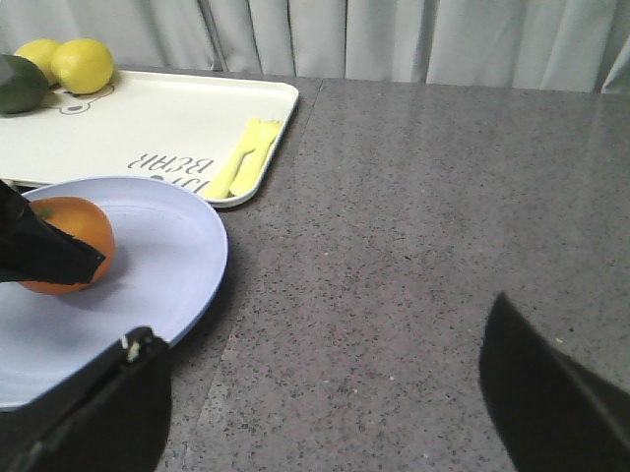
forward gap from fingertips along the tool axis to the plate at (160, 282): 237 mm
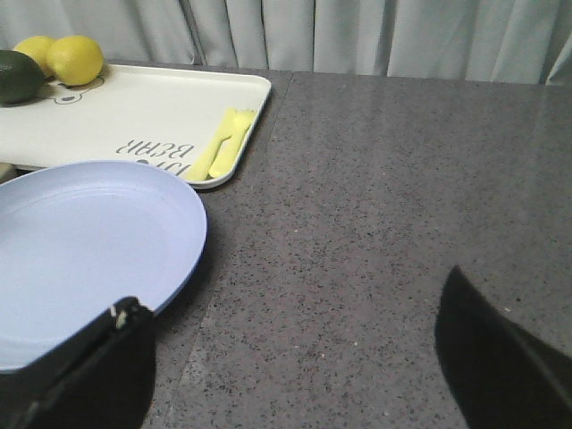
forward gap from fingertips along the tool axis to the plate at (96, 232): 268 mm
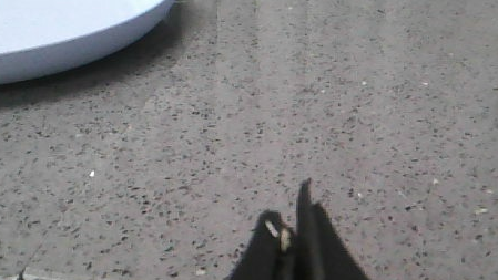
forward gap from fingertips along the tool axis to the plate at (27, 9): 291 mm
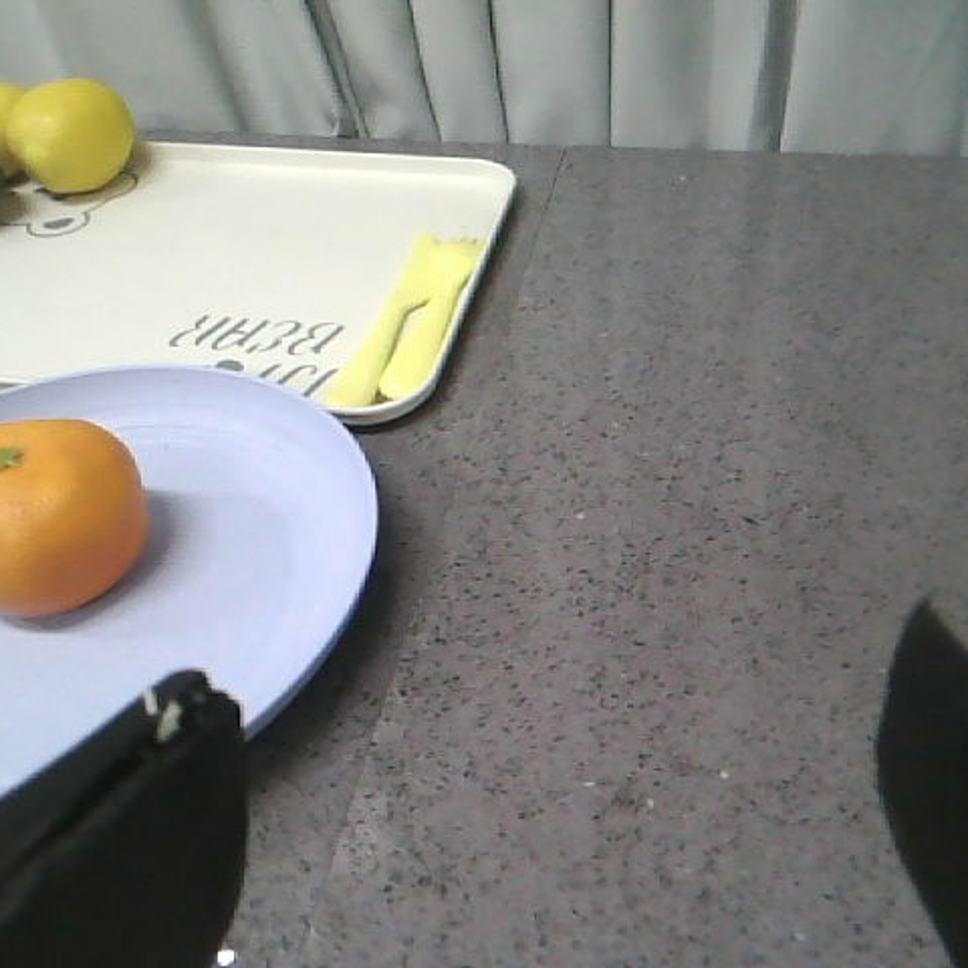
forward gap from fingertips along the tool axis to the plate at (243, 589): 235 mm
